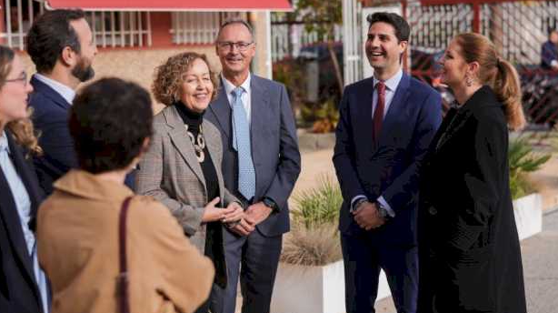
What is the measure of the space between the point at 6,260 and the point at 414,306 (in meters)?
2.62

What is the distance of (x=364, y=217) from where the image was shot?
227 inches

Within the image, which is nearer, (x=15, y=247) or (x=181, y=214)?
(x=15, y=247)

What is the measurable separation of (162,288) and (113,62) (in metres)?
11.3

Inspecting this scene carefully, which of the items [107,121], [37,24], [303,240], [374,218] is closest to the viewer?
[107,121]

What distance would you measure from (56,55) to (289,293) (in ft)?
11.2

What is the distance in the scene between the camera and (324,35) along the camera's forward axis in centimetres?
2201

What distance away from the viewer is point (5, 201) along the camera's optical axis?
3792 mm

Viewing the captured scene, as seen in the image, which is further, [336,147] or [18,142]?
[336,147]

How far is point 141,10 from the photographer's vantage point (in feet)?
45.8

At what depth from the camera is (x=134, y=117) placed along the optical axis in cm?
319

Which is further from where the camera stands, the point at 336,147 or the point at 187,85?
the point at 336,147

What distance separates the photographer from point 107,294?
3158 millimetres

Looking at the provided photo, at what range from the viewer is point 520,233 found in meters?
10.3

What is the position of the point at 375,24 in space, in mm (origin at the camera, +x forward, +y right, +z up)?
(5912, 496, 678)

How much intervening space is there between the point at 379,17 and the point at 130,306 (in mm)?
3127

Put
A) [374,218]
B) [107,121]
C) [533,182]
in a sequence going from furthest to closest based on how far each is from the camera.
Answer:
[533,182] > [374,218] > [107,121]

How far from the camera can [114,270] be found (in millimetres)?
3143

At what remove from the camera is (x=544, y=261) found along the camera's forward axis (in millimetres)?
9336

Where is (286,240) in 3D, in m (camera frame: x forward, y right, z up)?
(7.95, 0.05, -0.58)

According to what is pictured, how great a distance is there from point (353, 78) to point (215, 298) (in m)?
13.3

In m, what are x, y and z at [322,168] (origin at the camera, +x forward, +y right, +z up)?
(14.65, 0.55, -0.16)

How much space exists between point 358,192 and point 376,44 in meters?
0.76
